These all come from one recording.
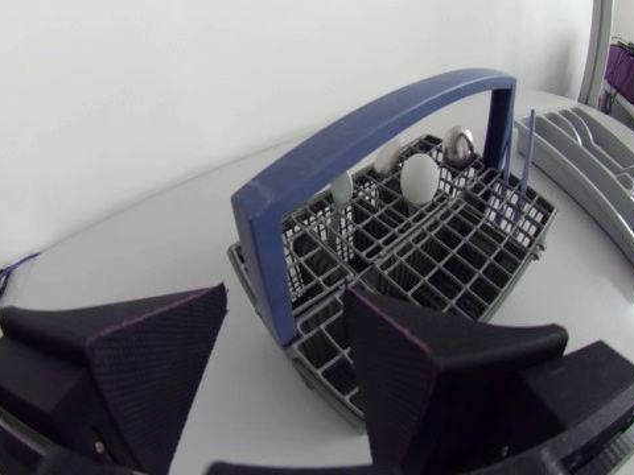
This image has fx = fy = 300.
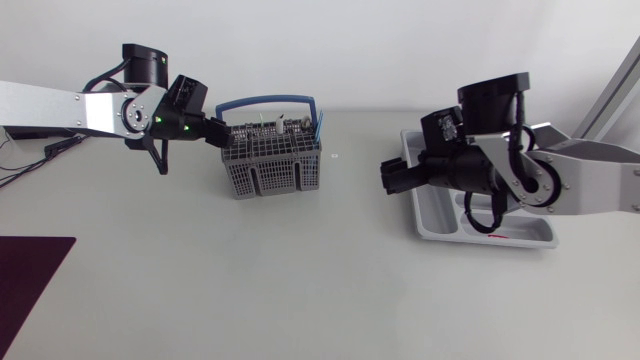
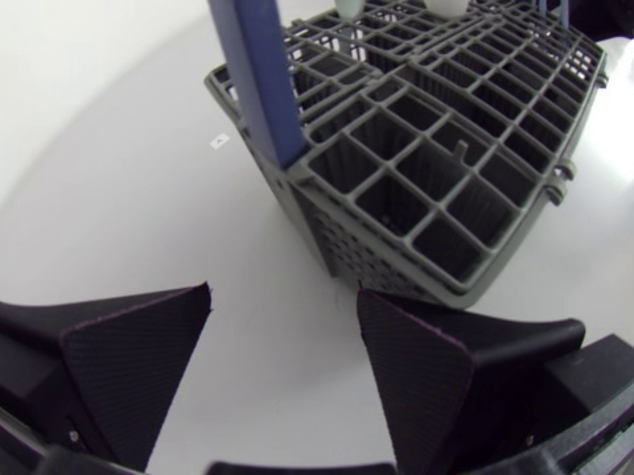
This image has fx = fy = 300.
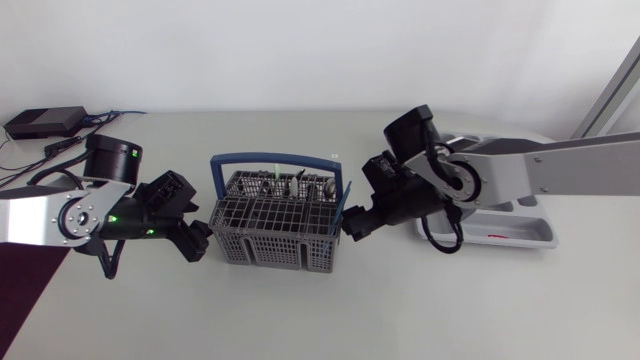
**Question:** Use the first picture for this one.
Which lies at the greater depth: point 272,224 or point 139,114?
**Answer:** point 139,114

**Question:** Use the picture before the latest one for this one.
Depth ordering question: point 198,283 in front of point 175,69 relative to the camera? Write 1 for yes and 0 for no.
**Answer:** 1

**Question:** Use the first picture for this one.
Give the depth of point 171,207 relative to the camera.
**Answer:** 16.9 inches

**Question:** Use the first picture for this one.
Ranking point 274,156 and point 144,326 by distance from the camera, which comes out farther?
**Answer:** point 274,156

